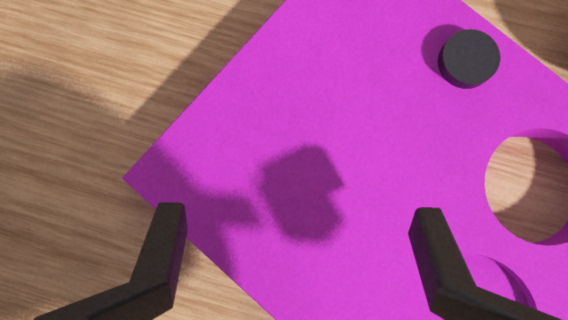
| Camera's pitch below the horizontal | 82° |
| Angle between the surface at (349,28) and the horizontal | 0° |
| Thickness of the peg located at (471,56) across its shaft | 2.0cm |
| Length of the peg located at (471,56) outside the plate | 0.6cm |
